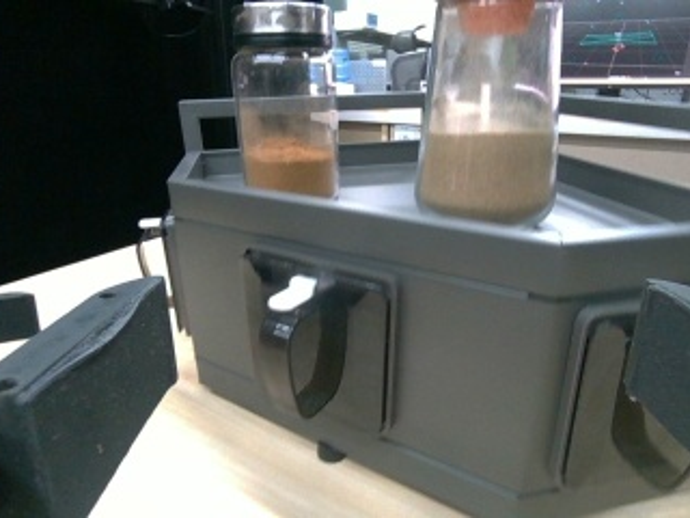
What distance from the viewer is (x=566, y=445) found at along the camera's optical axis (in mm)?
173

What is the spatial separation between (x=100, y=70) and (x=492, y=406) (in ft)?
5.04

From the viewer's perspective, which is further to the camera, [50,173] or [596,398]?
[50,173]

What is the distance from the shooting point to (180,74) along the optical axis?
1.60 meters

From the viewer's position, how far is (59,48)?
126.0cm

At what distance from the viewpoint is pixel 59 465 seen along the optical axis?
64 millimetres

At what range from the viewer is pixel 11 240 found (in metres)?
1.22

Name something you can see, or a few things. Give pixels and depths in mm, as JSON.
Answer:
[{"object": "taller jar", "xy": [492, 106], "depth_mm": 199}]

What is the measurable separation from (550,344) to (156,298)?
0.424 feet

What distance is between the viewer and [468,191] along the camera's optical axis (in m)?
0.21

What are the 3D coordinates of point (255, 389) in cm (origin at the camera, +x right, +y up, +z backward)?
(-5.5, -8.0, -28.8)

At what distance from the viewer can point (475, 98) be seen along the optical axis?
201 mm

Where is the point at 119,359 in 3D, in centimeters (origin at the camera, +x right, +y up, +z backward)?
(-3.8, -1.7, -7.9)

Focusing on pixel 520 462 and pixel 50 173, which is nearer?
pixel 520 462

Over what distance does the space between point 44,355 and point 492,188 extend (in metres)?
0.18

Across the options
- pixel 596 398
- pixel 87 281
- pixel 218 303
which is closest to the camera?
pixel 596 398

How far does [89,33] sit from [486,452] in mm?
1548

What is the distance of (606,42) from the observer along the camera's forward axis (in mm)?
1791
